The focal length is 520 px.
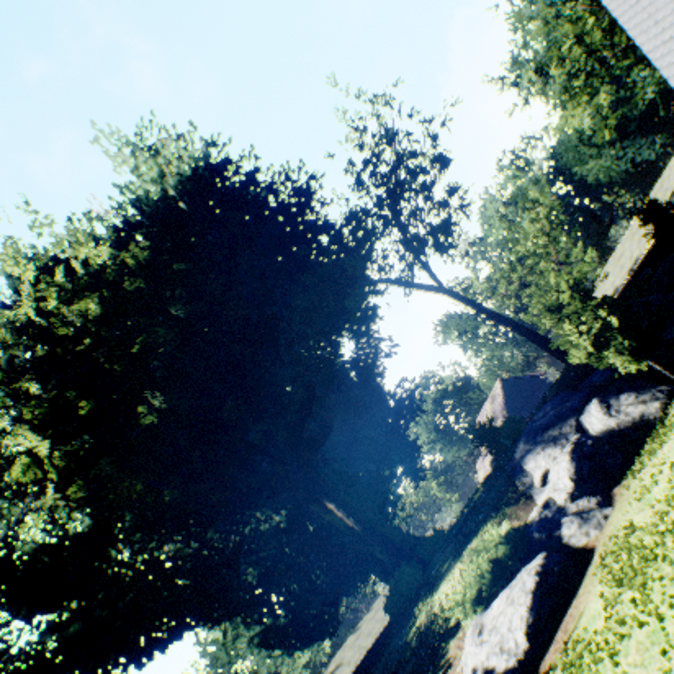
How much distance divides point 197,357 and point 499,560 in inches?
768

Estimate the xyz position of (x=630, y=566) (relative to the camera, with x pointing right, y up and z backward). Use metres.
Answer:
(5.45, -4.27, -8.96)

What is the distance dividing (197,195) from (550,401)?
765 inches

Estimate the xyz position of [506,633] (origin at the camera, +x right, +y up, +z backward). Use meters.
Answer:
(3.96, -6.93, -11.50)

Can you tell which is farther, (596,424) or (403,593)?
(403,593)

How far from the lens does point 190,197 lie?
27.4m

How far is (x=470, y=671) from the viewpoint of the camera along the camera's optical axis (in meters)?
11.7

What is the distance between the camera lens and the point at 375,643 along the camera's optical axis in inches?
1834

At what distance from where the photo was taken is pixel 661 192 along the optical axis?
3909 centimetres

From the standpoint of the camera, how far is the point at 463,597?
1350 centimetres

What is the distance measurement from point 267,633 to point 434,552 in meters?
19.4

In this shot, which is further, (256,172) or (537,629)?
(256,172)

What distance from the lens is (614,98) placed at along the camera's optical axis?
245 feet

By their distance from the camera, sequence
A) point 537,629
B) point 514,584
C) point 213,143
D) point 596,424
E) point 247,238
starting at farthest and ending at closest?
point 247,238 → point 213,143 → point 596,424 → point 514,584 → point 537,629

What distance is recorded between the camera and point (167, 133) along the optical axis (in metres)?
26.6

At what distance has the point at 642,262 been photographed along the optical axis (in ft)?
132

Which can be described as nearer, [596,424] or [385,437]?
[596,424]

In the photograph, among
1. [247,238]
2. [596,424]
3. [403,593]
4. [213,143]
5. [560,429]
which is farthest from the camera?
[247,238]

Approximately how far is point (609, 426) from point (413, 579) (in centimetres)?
1159

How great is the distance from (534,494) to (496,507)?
1.58m

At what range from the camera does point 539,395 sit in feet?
234

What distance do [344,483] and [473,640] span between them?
2806 centimetres

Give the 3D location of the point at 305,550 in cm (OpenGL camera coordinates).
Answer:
(-241, -1754, -4256)
